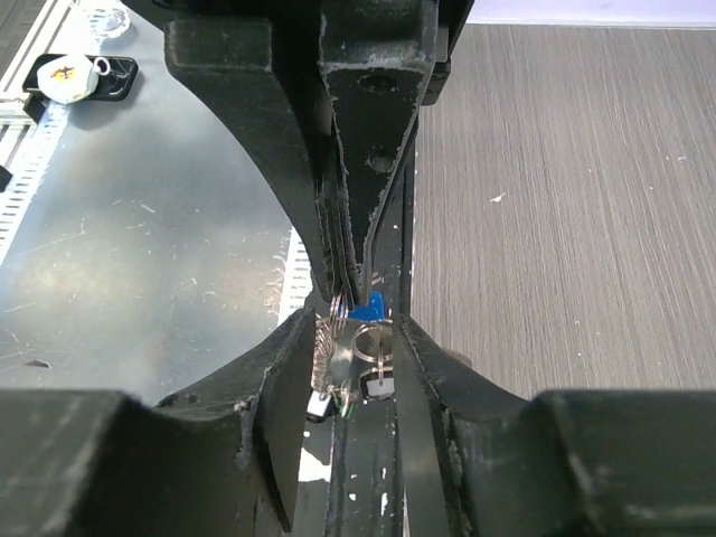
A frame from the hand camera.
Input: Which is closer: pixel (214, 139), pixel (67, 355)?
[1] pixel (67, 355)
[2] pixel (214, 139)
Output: [1]
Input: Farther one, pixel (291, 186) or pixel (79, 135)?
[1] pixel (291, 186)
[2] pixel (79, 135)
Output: [2]
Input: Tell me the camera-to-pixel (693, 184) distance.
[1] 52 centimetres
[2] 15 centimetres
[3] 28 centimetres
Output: [1]
